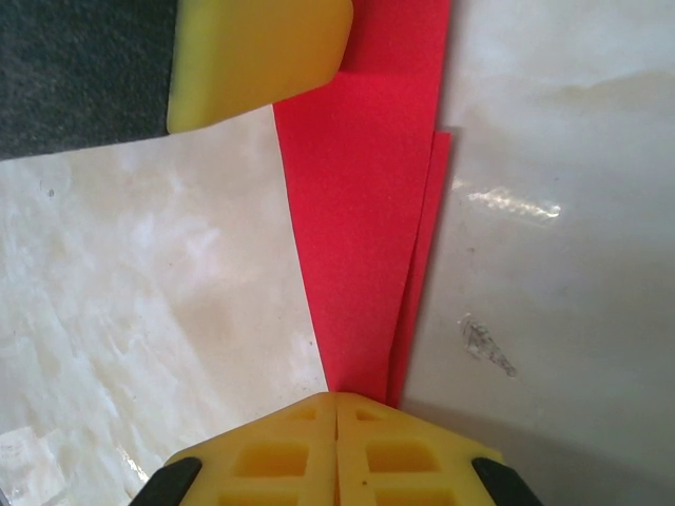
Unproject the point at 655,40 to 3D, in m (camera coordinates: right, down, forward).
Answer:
(0.046, -0.032, 0.060)

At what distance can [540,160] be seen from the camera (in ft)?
0.227

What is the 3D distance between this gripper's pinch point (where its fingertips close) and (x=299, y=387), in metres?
0.013

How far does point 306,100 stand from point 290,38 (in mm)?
30

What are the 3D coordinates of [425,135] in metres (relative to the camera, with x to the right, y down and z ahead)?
(0.016, -0.023, 0.078)

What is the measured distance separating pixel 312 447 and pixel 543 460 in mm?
40

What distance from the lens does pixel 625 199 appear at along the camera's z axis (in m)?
0.063

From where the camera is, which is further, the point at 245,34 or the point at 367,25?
the point at 367,25

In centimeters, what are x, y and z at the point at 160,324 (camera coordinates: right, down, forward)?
(-5.6, 2.1, 13.2)

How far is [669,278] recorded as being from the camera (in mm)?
61

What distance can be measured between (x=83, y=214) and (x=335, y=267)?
4.58 inches

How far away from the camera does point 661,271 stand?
0.061 m

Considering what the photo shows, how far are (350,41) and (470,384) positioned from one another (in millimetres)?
71

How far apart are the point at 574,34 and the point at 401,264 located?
1.89 inches

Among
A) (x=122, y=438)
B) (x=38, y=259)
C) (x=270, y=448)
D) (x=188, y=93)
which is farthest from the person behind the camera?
(x=38, y=259)

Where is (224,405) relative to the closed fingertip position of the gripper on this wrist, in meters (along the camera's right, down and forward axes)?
(-0.033, 0.007, 0.024)

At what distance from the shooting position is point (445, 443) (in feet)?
0.224

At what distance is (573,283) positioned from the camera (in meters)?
0.068

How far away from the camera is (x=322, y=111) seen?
8.9 centimetres

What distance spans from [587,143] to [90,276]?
0.163 meters

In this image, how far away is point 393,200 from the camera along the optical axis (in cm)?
8.3

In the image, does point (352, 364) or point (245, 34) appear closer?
point (245, 34)

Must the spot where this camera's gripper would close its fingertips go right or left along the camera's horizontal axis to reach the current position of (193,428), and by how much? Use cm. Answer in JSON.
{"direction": "left", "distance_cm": 4.5}

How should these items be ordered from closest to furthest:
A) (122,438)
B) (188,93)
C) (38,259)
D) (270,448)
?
(188,93) < (270,448) < (122,438) < (38,259)

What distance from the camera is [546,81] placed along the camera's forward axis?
2.67 inches

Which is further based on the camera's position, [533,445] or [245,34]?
[533,445]

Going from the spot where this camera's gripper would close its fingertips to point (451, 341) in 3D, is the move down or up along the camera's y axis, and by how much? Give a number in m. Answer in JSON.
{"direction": "up", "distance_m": 0.019}
